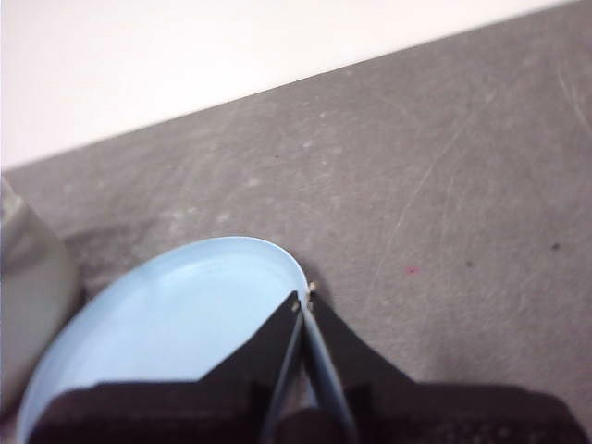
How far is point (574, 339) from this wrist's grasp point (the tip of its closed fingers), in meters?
0.166

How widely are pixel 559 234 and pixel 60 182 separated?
2.321ft

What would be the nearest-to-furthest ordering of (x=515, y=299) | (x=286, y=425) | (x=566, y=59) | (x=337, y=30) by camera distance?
(x=286, y=425) < (x=515, y=299) < (x=566, y=59) < (x=337, y=30)

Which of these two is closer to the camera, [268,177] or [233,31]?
[268,177]

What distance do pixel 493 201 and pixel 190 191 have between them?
0.338 meters

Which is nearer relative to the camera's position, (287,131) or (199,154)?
(287,131)

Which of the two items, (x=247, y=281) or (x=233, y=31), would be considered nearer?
(x=247, y=281)

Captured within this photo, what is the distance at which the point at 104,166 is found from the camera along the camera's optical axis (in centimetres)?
68.7

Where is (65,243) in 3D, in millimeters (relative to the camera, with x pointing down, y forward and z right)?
(27, 496, -282)

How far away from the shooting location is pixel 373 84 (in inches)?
23.47

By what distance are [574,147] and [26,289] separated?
42.9cm

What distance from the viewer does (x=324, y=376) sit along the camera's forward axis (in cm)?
8.9

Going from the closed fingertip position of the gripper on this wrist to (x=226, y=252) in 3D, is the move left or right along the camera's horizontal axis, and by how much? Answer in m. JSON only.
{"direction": "left", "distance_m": 0.065}

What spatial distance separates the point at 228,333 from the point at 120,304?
0.107m

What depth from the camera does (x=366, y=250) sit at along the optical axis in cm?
32.0

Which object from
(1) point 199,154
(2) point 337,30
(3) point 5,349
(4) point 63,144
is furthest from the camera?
(4) point 63,144

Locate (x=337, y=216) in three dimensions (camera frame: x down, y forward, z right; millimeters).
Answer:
(-3, 366, 30)

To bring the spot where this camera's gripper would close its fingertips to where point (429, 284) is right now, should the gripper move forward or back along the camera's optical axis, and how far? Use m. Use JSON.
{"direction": "forward", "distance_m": 0.141}

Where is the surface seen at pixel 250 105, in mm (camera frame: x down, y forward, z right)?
(-193, 701, -89)

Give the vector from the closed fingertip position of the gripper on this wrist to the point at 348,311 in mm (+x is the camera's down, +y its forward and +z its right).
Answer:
(35, 145, 30)

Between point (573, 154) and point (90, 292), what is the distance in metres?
0.434

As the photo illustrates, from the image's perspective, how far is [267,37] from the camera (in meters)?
0.700

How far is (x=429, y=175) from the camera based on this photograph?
37.1 centimetres

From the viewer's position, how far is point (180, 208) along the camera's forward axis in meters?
0.477

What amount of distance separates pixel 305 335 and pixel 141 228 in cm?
40.4

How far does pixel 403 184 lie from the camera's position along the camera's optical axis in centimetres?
37.2

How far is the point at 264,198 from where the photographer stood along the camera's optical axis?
0.434m
